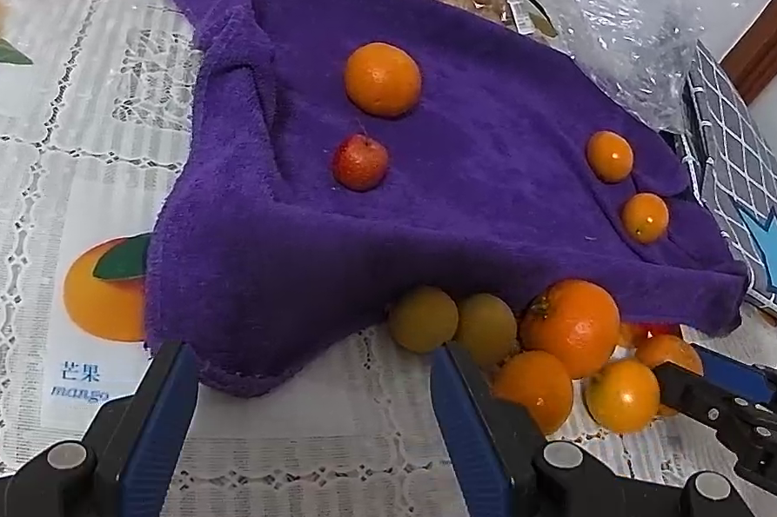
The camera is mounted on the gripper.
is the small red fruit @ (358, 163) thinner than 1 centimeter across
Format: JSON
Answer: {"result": false}
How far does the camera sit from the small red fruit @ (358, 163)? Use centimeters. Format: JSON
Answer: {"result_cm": 21.9}
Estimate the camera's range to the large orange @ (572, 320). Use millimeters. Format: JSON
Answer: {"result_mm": 190}
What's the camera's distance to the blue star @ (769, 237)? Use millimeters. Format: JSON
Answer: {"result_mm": 386}
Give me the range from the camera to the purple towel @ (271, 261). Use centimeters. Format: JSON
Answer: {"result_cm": 15.8}
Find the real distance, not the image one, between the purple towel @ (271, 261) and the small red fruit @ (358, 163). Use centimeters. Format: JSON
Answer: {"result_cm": 7.7}
